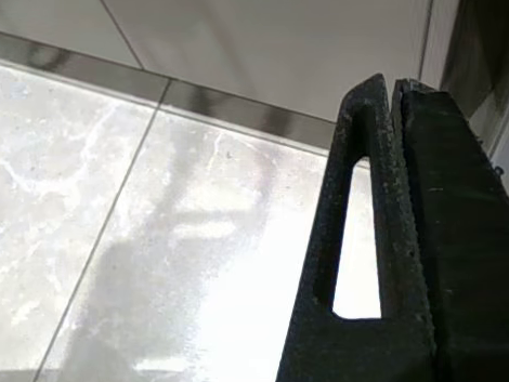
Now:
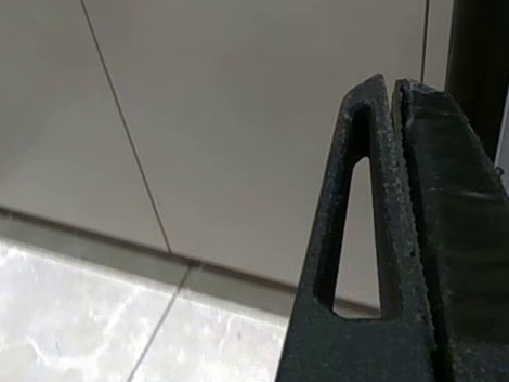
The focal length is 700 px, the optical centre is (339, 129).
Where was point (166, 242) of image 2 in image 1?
[139, 64]
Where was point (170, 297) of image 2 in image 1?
[150, 112]
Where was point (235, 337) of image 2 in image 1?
[224, 156]
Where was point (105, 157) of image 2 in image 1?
out of view
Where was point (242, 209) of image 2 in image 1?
[219, 30]
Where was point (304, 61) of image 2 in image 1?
out of view
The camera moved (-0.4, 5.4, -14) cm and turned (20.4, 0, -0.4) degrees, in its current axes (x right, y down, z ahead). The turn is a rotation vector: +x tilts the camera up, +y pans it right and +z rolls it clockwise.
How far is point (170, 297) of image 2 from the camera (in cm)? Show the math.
Match in image 1: (150, 112)
Lens distortion: small
Without the rotation = (150, 112) rotated by (-20.4, 0, 0.4) degrees = (138, 369)
Shift in y = 369 - 297 = 72 px
Pixels from centre = 369 - 129 = 240 px
Depth = (focal length · move down - pixels from centre · move ahead) / shift = (700 · 5.4 - 240 · (-14)) / 72 = (3780 - (-3360)) / 72 = 7140 / 72 = 99.2 cm
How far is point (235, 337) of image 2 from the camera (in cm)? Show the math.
Match in image 1: (224, 156)
Lens distortion: small
Without the rotation = (224, 156) rotated by (-20.4, 0, 0.4) degrees = (213, 420)
Shift in y = 420 - 337 = 83 px
Pixels from centre = 420 - 129 = 291 px
Depth = (focal length · move down - pixels from centre · move ahead) / shift = (700 · 5.4 - 291 · (-14)) / 83 = (3780 - (-4074)) / 83 = 7854 / 83 = 94.6 cm
